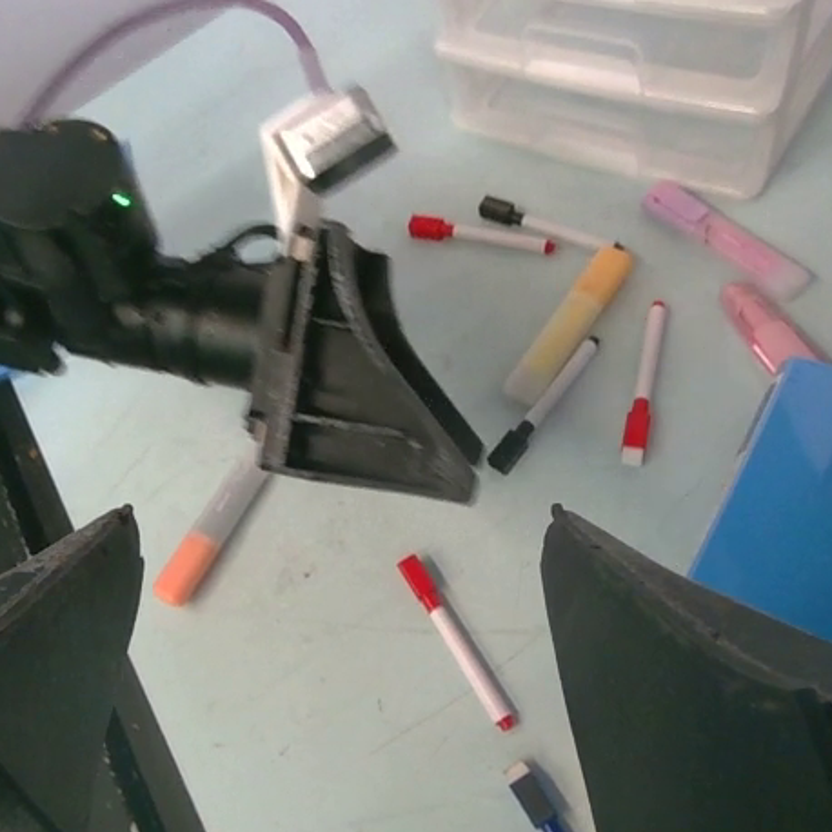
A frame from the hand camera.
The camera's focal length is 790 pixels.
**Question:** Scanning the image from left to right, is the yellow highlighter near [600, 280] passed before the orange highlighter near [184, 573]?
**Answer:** no

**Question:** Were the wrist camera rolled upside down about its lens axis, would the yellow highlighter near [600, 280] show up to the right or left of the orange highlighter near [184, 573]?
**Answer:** left

